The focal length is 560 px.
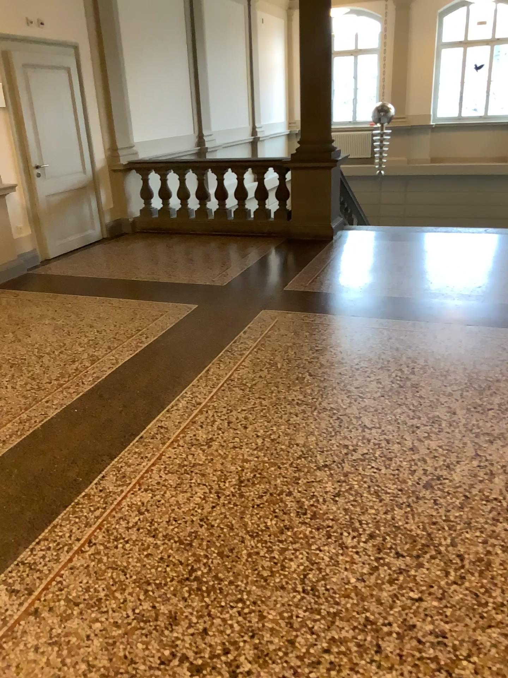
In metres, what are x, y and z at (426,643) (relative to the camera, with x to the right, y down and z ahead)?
(0.51, 0.91, 1.64)

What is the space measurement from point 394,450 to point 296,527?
0.68 m

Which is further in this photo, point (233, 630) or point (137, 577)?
point (137, 577)

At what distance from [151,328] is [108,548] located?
2212 millimetres

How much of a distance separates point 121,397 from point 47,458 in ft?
1.99

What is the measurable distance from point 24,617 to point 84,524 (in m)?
0.43

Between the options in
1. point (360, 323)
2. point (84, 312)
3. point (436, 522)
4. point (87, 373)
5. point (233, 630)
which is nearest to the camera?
point (233, 630)

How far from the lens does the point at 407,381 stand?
10.4 feet

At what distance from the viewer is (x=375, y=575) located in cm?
189

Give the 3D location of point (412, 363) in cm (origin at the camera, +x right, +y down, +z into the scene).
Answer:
(96, 19, 339)

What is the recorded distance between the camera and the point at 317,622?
1723 millimetres

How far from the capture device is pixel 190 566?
6.40 ft

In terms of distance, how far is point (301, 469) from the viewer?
2.45 m

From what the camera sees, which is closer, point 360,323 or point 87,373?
point 87,373

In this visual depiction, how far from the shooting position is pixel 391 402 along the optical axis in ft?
9.73

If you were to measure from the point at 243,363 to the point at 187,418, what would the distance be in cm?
69

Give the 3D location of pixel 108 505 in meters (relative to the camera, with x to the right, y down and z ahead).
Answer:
(-0.59, 0.71, 2.28)

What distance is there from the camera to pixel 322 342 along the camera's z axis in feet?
12.2

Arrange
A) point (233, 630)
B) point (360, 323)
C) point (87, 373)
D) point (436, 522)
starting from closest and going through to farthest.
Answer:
1. point (233, 630)
2. point (436, 522)
3. point (87, 373)
4. point (360, 323)

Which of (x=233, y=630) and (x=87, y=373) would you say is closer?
(x=233, y=630)

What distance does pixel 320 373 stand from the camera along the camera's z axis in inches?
130

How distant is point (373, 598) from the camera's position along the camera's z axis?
1.80 m

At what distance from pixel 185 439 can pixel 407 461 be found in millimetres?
1036
